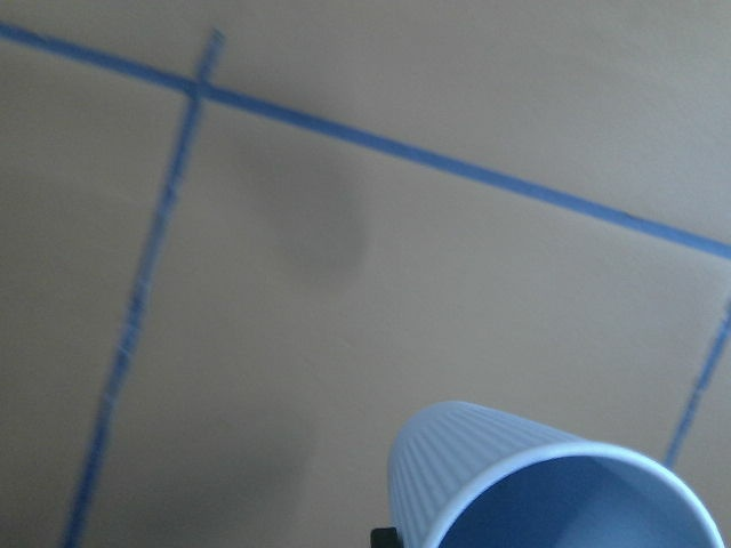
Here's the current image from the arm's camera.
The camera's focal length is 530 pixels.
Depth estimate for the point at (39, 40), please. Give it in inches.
10.5
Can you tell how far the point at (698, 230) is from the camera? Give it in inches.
12.7
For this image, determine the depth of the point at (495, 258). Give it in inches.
12.1
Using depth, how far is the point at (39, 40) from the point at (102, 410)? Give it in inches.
7.7
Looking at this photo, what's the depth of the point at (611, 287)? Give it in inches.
12.5
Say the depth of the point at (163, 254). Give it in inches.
11.3
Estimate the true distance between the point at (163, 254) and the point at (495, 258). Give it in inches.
7.3
